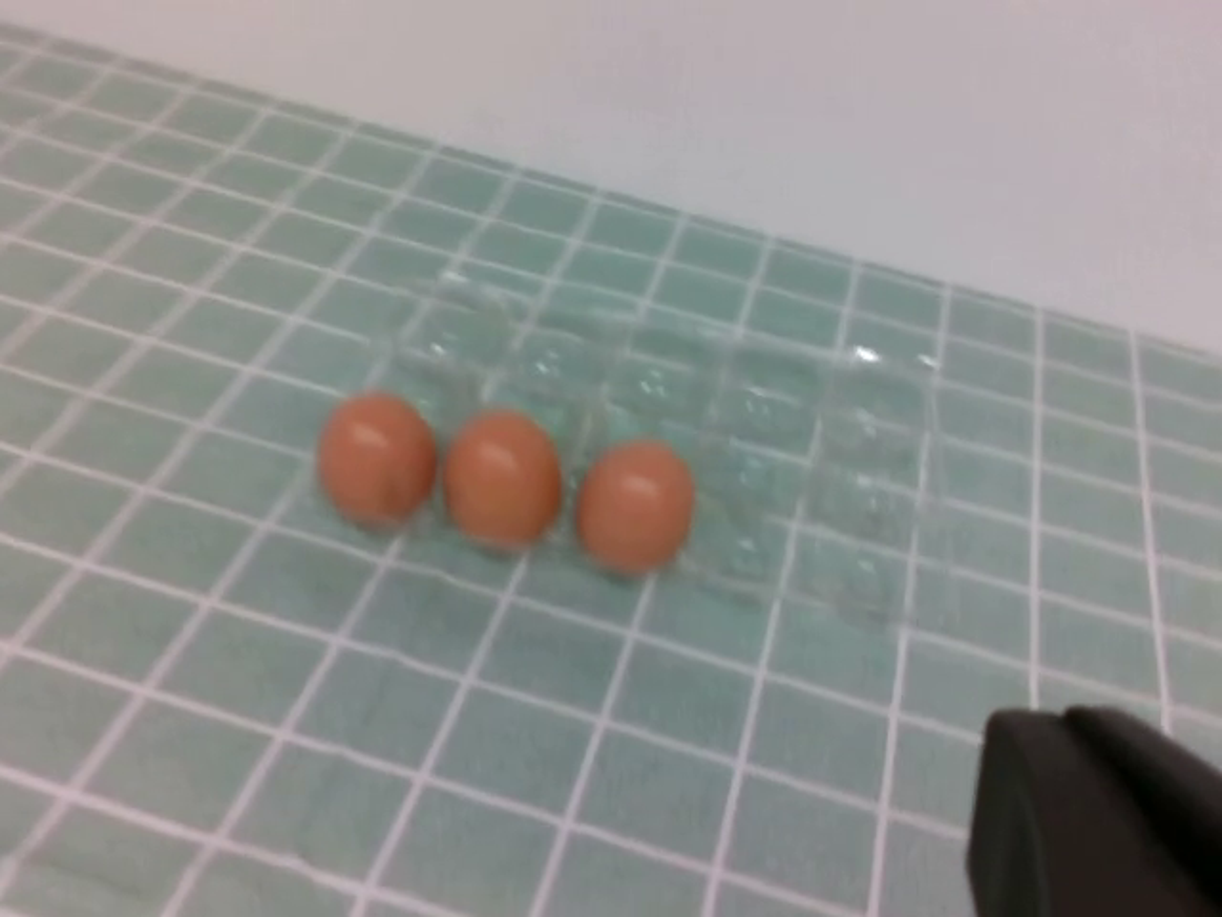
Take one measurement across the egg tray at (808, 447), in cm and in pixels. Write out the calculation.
Physical size ≈ 24.9 cm
Edges: (359, 380), (940, 500)
Size in the image = √((940 − 359)² + (500 − 380)²) = 593 px
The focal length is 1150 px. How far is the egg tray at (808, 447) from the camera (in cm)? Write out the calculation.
Distance = focal length × physical size ÷ size in the image = 1150 × 24.9 ÷ 593 = 48.3 cm
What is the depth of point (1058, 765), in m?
0.10
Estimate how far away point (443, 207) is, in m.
0.59
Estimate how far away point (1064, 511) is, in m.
0.49
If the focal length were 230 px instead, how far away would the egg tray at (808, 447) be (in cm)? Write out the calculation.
Distance = focal length × physical size ÷ size in the image = 230 × 24.9 ÷ 593 = 9.7 cm
